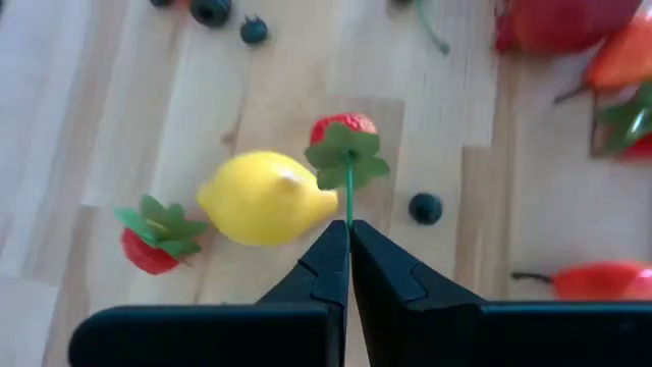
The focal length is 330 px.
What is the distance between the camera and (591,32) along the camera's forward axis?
13.4 cm

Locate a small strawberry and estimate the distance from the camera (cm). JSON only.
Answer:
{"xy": [343, 135], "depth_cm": 11.6}

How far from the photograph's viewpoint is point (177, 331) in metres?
0.04

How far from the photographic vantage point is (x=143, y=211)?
0.497ft

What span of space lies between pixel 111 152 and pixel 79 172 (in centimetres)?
2.3

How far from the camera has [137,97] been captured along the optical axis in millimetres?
197

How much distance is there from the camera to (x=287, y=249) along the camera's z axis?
6.70 inches

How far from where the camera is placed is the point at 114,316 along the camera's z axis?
0.04m

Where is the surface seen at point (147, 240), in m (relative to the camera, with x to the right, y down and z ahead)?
(-0.079, 0.026, 0.148)

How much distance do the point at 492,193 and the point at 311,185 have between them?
0.09 metres

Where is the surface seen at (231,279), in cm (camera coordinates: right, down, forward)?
(-4.8, 5.1, 17.2)

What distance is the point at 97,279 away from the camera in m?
0.18

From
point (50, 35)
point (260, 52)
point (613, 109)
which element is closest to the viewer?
point (613, 109)

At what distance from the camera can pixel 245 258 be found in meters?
0.17

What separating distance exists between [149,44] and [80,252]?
0.13m

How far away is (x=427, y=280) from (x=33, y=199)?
0.775 ft

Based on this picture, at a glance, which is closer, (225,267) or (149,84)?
(225,267)

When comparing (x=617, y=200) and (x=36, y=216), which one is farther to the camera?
(x=36, y=216)
